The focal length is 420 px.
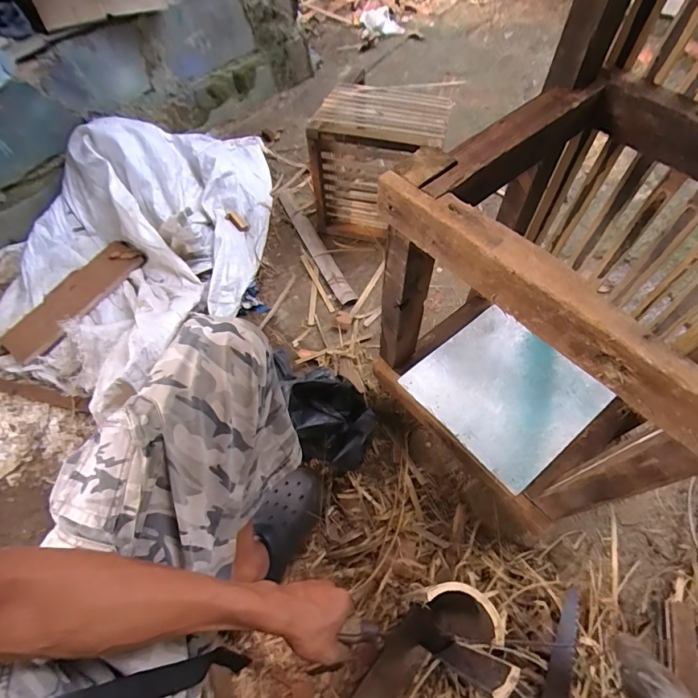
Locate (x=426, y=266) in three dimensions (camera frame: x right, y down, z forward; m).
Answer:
(0.110, -0.118, 0.596)

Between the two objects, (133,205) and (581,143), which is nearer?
(581,143)

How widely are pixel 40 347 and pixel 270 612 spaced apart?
36.67 inches

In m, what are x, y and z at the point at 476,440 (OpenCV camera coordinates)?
(0.227, 0.163, 0.742)

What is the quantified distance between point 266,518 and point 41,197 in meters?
1.124

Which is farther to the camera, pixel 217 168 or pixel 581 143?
pixel 217 168

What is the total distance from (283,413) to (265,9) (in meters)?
1.710

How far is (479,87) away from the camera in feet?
5.217

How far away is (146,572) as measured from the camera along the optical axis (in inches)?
14.75

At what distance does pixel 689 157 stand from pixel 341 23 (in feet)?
6.843

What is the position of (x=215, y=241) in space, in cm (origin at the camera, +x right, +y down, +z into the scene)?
(-35.3, -28.5, 110.0)

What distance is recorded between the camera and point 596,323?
1.123ft

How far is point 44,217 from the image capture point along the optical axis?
3.779 feet

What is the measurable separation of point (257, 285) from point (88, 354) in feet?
1.362

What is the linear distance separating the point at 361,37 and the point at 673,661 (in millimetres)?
2340

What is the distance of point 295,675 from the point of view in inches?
26.69

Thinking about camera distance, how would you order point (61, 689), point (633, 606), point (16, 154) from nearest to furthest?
point (61, 689)
point (633, 606)
point (16, 154)

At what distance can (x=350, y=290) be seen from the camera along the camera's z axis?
107.0 centimetres

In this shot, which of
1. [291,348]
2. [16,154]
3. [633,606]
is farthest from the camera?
[16,154]

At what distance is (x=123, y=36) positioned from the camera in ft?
3.968

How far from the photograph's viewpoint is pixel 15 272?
1.178 meters

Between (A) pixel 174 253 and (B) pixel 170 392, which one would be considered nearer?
(B) pixel 170 392

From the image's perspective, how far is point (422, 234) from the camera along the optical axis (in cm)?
45.0
